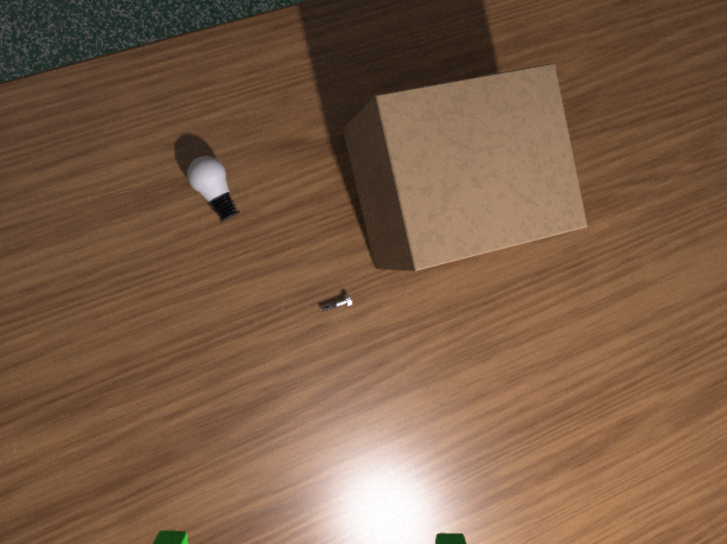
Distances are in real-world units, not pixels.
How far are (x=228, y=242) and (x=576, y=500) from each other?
1.022 ft

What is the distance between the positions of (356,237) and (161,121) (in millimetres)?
139

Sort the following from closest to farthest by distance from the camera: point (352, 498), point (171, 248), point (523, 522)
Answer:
point (171, 248)
point (352, 498)
point (523, 522)

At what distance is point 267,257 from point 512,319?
6.97 inches

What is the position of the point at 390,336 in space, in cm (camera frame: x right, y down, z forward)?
(1.8, 4.3, 40.2)

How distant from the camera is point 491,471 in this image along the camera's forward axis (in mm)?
421

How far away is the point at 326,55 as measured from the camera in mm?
388

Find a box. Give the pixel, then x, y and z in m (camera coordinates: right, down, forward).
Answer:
(464, 168), at (0.054, -0.056, 0.323)

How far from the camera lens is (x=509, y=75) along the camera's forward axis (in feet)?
1.078

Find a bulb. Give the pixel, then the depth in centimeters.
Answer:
[212, 185], 35.3 centimeters

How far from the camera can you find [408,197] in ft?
1.037

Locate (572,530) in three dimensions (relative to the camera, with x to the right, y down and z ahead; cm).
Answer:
(15.3, 19.0, 43.8)

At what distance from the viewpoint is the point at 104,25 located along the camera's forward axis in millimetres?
1089

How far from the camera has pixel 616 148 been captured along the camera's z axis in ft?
1.445

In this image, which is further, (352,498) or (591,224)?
(591,224)

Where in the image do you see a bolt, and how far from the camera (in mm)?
(345, 300), 389 mm

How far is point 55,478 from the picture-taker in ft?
1.160

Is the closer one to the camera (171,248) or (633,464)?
(171,248)

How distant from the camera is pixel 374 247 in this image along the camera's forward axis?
387 millimetres

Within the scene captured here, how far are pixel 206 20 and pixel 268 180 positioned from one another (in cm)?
89.0
